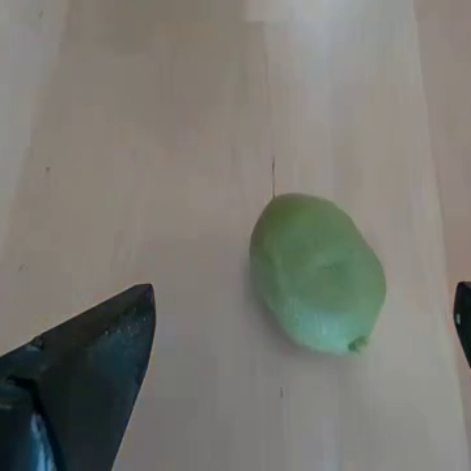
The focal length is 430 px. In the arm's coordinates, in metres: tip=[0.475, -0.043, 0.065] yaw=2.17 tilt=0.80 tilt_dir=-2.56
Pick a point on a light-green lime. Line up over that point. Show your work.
Light-green lime: at (315, 272)
Where the gripper would land: (289, 341)
Gap right in the picture ≈ 0.007 m
Gap up in the picture ≈ 0.019 m
Picture right, in the arm's axes = (cos(yaw), sin(yaw)) = (cos(2.17), sin(2.17)) = (-0.564, 0.826)
Picture up, in the arm's axes = (-sin(yaw), cos(yaw)) = (-0.826, -0.564)
Move = gap right * picture right + gap up * picture up = 0.007 * (-0.564, 0.826) + 0.019 * (-0.826, -0.564) = (-0.020, -0.005) m
Goal = tip + move = (0.475, -0.043) + (-0.020, -0.005) = (0.455, -0.048) m
Distance to move = sqrt((-0.020)^2 + (-0.005)^2) = 0.021 m
Already lined up (within 0.02 m)? 0.021 >= 0.02, so no
